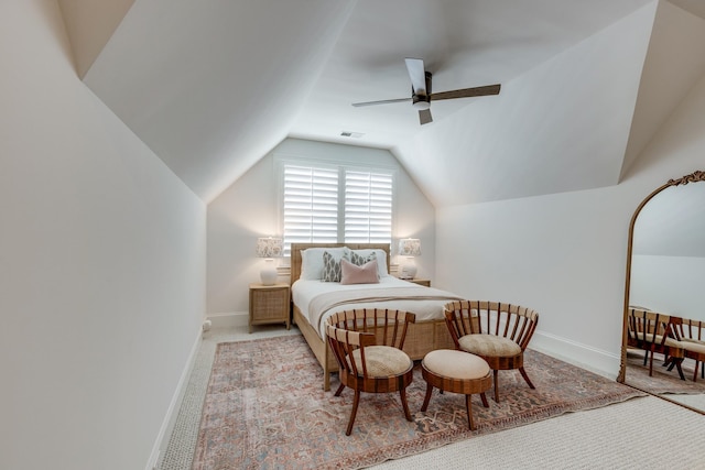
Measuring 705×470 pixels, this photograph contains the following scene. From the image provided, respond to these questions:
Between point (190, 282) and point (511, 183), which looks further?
point (511, 183)

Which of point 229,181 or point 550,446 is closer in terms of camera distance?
point 550,446

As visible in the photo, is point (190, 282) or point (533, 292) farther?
point (533, 292)

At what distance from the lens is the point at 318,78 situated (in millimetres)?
3010

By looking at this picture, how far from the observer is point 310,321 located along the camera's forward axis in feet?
10.8

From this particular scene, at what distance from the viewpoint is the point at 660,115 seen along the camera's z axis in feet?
8.52

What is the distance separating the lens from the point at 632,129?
8.58 ft

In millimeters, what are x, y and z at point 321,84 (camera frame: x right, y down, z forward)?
(-310, -1491, 3125)

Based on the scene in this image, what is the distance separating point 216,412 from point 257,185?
3130 mm

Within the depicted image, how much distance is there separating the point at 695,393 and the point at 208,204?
17.7 feet

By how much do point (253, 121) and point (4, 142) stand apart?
203 cm

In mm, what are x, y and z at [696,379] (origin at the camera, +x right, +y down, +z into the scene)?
(2777, 1164, 2551)

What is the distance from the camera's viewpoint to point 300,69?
7.48 ft

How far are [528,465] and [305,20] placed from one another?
273 centimetres

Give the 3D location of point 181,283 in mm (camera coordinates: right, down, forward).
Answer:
(-1378, 390, 2543)

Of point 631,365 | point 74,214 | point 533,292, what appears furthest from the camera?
point 533,292

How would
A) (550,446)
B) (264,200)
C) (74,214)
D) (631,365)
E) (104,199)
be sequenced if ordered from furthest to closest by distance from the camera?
1. (264,200)
2. (631,365)
3. (550,446)
4. (104,199)
5. (74,214)

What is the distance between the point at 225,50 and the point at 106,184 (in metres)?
0.72

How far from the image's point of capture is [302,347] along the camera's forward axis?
12.0 feet

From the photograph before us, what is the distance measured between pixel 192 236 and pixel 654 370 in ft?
14.4

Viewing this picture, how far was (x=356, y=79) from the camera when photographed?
3.02 m

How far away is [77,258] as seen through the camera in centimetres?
91

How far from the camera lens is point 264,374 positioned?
294 centimetres
